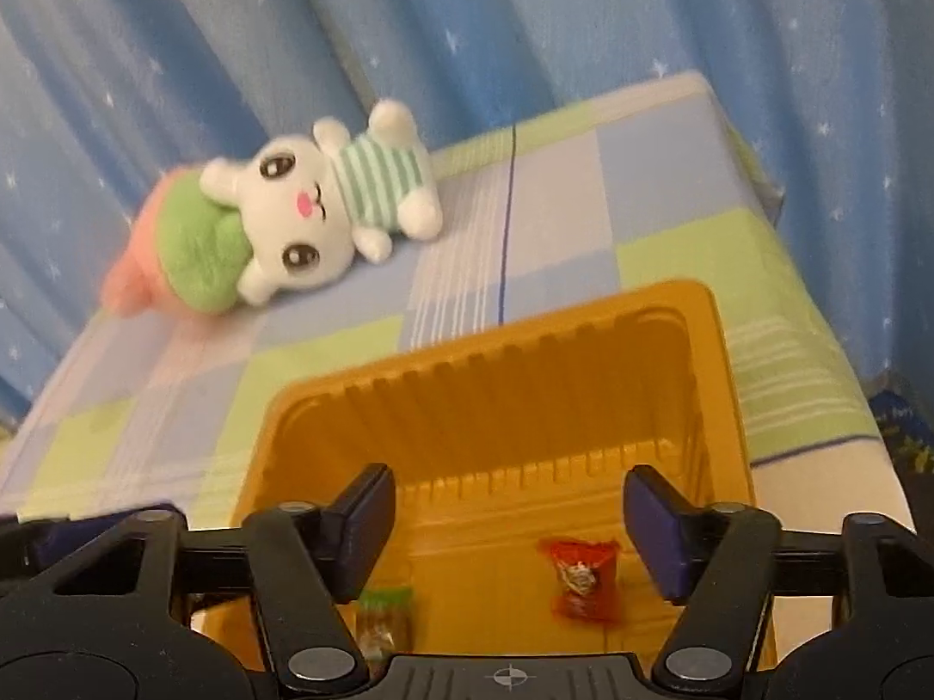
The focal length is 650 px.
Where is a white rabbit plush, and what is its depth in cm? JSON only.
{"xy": [322, 200], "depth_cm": 47.2}
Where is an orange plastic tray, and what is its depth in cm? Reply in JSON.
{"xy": [508, 437], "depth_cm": 29.1}
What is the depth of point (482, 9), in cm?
61.0
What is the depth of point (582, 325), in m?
0.257
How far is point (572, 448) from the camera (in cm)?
28.9
